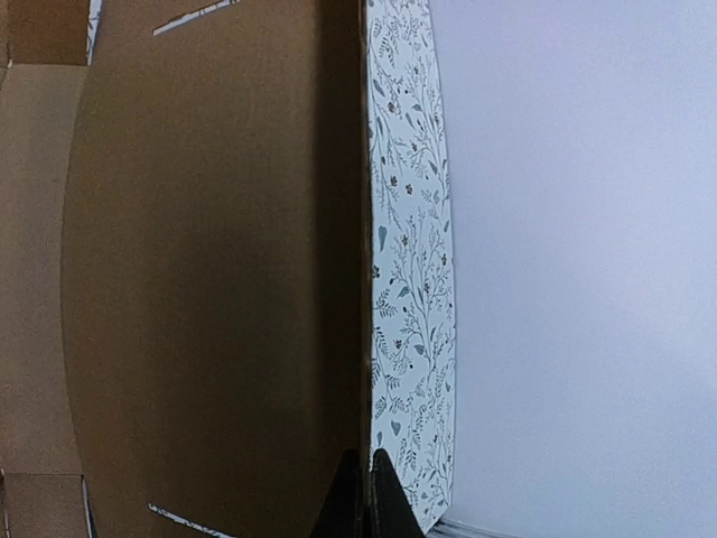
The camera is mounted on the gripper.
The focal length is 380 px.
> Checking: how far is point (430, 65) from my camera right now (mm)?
around 606 mm
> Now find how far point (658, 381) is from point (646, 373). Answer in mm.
around 24 mm
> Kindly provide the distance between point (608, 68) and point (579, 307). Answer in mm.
around 382 mm
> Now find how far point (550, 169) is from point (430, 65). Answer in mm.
around 277 mm
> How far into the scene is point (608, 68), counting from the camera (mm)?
around 456 mm
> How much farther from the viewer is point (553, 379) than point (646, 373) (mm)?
around 93 mm
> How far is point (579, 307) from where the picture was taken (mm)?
around 518 mm
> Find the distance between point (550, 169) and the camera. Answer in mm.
around 534 mm
